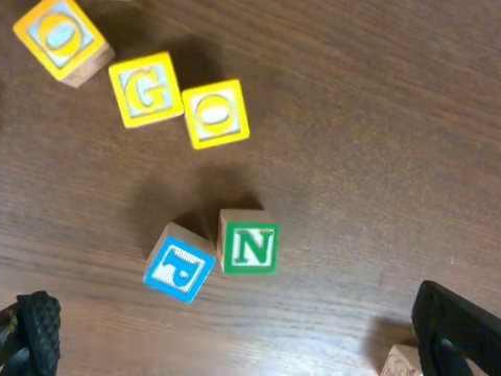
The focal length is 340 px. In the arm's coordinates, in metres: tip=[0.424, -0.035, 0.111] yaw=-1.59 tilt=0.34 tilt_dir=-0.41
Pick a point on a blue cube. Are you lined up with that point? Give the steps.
Blue cube: pixel (179, 268)
Going straight down, the gripper lands at: (198, 215)
Offset right in the picture ≈ -0.013 m
Offset up in the picture ≈ -0.024 m
Picture right, in the arm's axes = (cos(yaw), sin(yaw)) = (cos(-1.59), sin(-1.59)) = (-0.019, -1.000)
Picture up, in the arm's axes = (-sin(yaw), cos(yaw)) = (1.000, -0.019)
Move = offset right × picture right + offset up × picture up = -0.013 × (-0.019, -1.000) + (-0.024) × (1.000, -0.019) = (-0.024, 0.013) m
Goal = tip + move = (0.424, -0.035) + (-0.024, 0.013) = (0.400, -0.022) m
Distance to move = √((-0.024)² + 0.013²) = 0.027 m
Lined up (within 0.02 m)? 0.027 ≥ 0.02, so no
